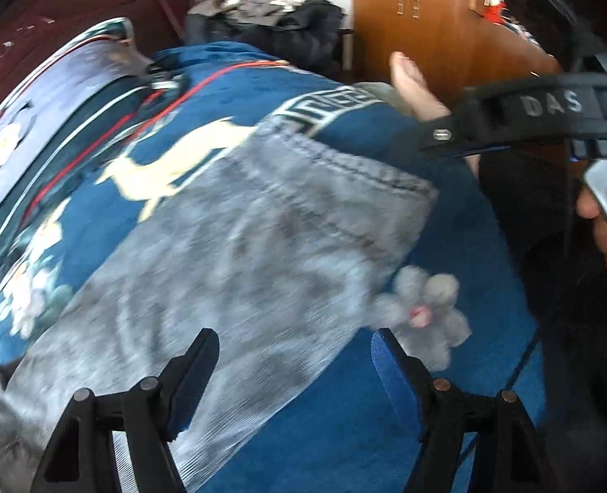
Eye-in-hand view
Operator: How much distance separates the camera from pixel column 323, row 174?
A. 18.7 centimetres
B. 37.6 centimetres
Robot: A.
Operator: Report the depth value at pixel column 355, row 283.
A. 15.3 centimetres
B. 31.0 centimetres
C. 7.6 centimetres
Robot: A.
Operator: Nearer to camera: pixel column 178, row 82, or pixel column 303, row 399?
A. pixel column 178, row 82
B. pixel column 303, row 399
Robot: B.
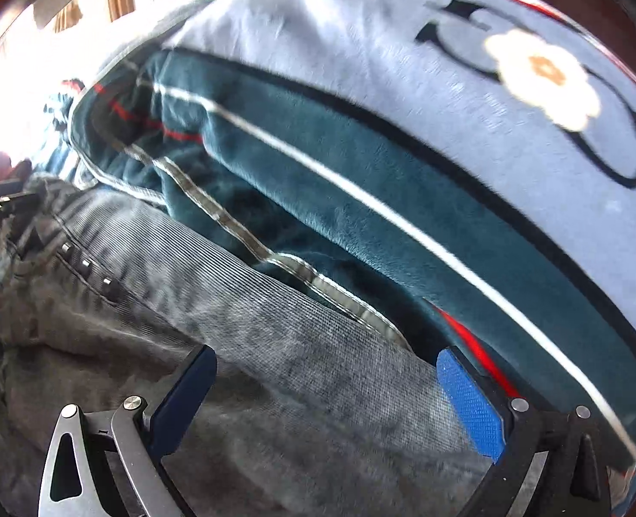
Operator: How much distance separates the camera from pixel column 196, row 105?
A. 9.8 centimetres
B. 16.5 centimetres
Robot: B.
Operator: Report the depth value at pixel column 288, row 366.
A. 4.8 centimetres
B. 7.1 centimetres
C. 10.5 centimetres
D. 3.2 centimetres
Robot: C.
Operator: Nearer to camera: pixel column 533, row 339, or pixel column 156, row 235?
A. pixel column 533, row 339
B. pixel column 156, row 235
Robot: A.
